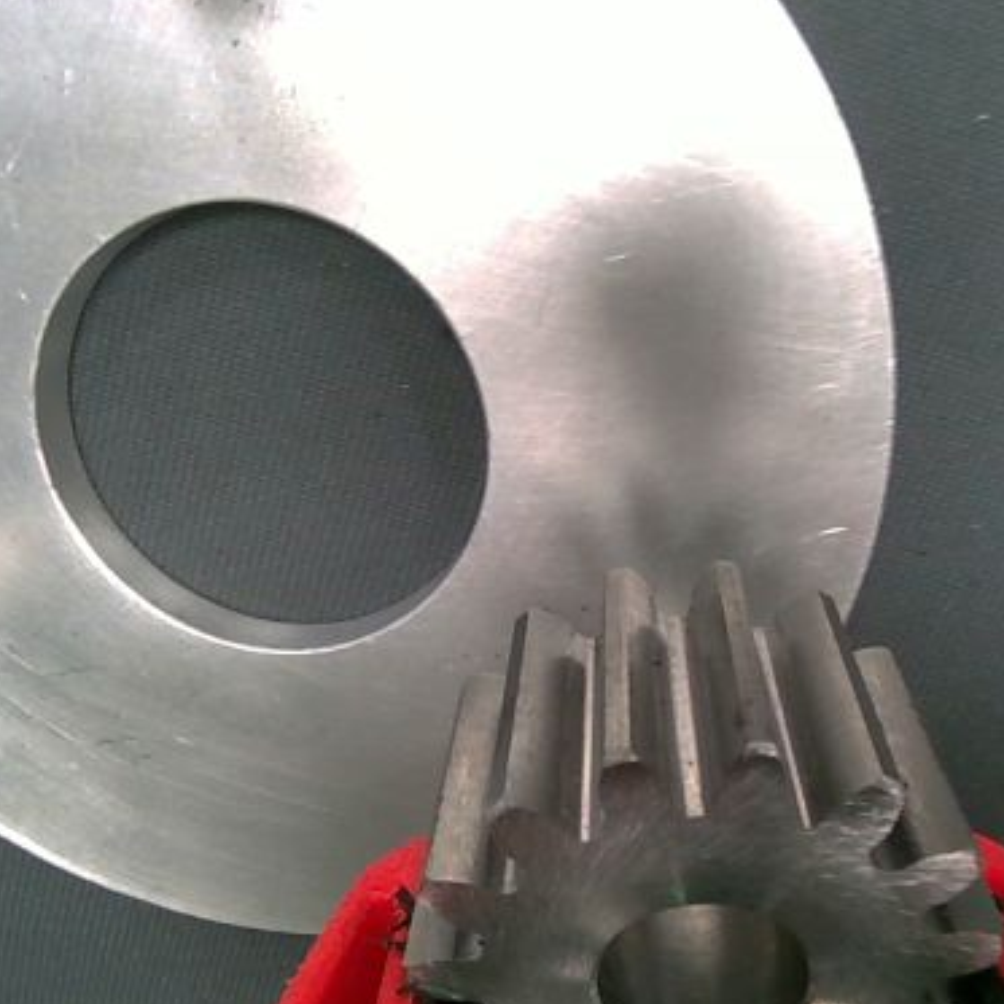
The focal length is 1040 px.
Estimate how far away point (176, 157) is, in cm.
9.7
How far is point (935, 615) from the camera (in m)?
0.12
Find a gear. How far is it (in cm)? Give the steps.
Pixel: (703, 897)
Endpoints: (423, 988), (935, 762)
Size in the image = √((935 − 423)² + (988 − 762)²) = 560 px
Real size ≈ 4.1 cm
Depth = focal length × real size ÷ size in the image = 1040 × 4.1 ÷ 560 = 7.6 cm
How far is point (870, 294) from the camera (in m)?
0.10
